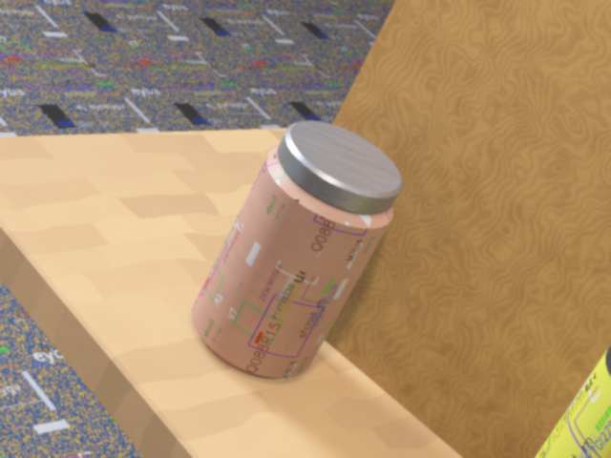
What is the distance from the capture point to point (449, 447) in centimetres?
88.8

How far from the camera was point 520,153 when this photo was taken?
830 millimetres

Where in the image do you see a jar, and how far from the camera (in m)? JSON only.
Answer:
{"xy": [296, 250], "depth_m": 0.815}

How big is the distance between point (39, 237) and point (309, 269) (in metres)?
0.17

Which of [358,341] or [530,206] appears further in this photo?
[358,341]

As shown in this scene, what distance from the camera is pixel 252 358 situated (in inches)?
33.41

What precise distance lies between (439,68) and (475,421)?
0.661 feet

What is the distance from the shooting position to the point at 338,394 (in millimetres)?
884

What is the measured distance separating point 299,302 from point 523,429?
0.15m

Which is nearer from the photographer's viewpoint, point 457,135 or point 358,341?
point 457,135

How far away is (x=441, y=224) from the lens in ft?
2.84

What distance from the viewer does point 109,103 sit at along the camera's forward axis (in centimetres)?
292.0

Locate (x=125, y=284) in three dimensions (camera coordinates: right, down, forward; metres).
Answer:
(-0.103, 0.032, 0.883)

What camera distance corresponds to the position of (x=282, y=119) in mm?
3194

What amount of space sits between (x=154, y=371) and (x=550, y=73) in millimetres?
264

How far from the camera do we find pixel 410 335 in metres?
0.89

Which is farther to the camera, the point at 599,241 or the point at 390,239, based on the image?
the point at 390,239

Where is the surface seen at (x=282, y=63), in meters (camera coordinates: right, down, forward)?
(-0.052, -0.370, 3.438)
